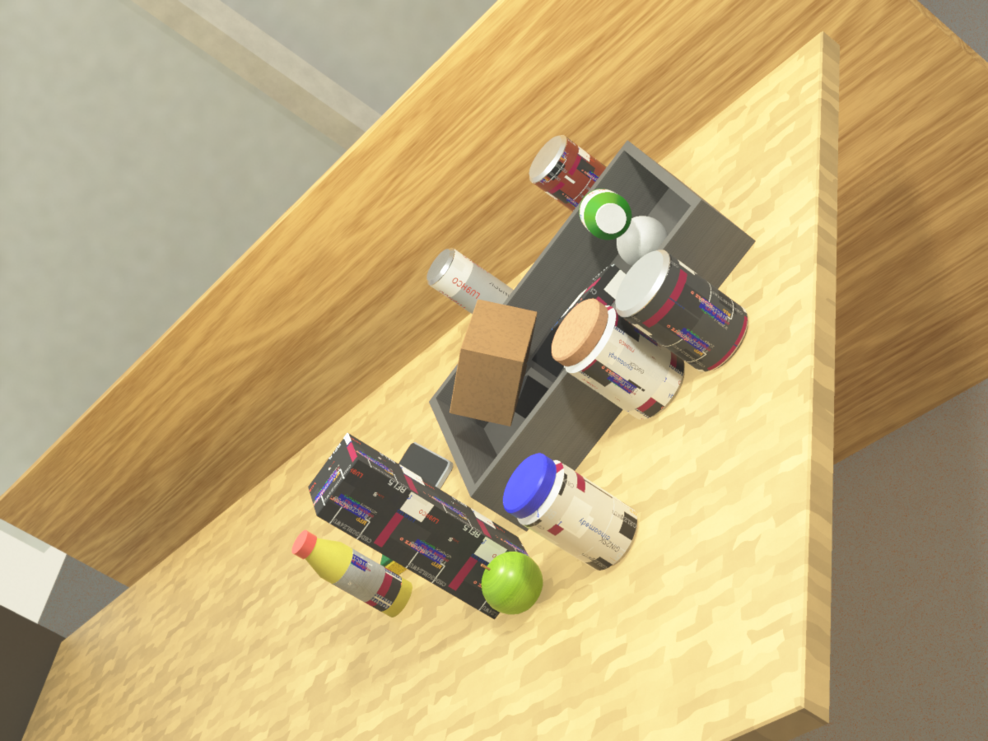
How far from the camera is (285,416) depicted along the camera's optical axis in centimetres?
262.3

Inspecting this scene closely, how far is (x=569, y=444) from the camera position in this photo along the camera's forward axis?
1.611m

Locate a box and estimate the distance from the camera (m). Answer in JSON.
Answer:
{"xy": [409, 520], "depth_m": 1.534}

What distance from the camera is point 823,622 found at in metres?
1.205

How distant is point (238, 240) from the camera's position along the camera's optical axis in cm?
556.2

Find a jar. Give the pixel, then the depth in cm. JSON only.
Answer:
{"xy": [570, 511], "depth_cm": 141.9}

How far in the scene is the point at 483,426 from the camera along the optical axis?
1861 millimetres

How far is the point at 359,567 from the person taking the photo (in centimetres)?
175.9

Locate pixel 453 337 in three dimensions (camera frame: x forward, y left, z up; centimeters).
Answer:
(211.5, 5.5, 4.5)

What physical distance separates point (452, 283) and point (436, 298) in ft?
1.594

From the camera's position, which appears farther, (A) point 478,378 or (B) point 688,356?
(A) point 478,378

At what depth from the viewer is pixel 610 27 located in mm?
1962

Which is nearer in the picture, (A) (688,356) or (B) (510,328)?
(A) (688,356)

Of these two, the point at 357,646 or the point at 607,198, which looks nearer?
the point at 607,198

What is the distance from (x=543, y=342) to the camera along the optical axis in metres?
1.731

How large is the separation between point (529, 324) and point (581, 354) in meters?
0.230

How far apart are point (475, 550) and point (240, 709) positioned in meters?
0.611

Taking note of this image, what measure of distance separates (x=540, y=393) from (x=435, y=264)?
0.238 m

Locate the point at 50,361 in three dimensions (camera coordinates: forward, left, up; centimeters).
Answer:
(601.9, 169.4, 3.6)
